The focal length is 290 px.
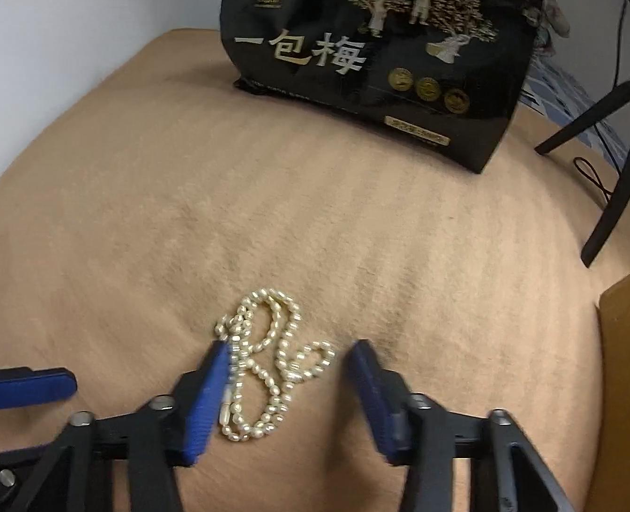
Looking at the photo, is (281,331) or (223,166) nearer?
(281,331)

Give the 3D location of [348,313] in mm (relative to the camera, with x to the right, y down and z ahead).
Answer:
(15, 25, 123)

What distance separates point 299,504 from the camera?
80 mm

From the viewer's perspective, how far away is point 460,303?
127mm

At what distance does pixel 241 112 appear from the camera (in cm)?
20.4

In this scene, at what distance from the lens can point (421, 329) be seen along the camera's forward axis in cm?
12.0

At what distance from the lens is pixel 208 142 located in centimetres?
18.4

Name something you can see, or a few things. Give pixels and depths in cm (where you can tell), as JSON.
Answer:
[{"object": "tan blanket", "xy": [156, 224], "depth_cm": 14.6}, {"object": "black snack bag", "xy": [384, 53], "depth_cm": 15.4}, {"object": "cream pearl necklace", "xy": [266, 362]}]

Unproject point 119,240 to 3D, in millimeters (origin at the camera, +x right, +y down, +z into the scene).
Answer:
(-113, -10, 139)

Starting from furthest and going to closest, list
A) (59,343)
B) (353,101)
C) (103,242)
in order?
(353,101) > (103,242) > (59,343)

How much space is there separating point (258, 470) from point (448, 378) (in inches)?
3.46

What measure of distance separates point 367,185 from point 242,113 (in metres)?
0.119

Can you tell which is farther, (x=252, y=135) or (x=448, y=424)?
(x=252, y=135)

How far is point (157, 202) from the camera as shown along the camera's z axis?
154 millimetres

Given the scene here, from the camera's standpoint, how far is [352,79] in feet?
0.576

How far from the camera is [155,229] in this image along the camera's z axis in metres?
0.144

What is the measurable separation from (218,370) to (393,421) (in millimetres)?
63

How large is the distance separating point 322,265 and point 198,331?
65mm
